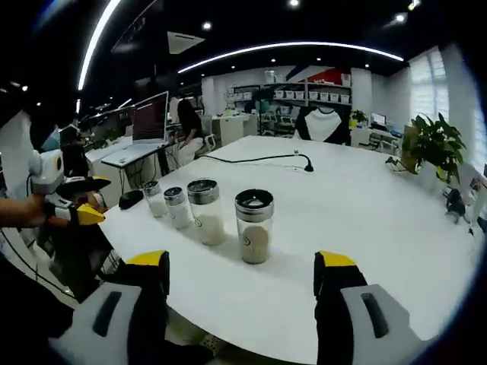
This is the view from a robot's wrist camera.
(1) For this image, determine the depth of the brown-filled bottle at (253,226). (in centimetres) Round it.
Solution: Roughly 21 cm.
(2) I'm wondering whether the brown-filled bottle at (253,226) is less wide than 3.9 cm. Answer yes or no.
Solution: No.
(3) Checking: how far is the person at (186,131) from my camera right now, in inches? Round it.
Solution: Roughly 82 in.
